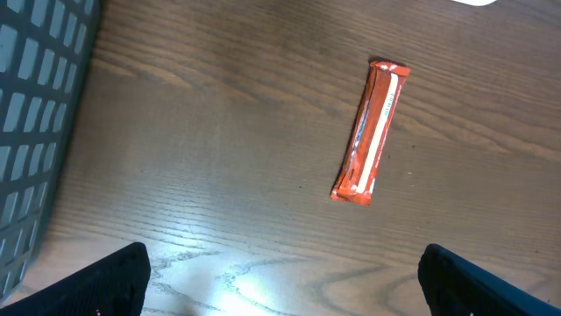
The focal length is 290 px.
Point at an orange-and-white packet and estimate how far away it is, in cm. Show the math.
Pixel: (353, 188)
Edges: (350, 201), (391, 62)
Apparent size = √((391 − 350)² + (201 − 62)²) = 145 px
Actual size ≈ 17.9 cm
Distance from the camera = focal length × actual size ÷ apparent size = 290 × 17.9 ÷ 145 = 35.8 cm
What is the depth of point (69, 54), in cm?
25.3
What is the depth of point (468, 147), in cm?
39.8
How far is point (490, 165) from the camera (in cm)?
40.7
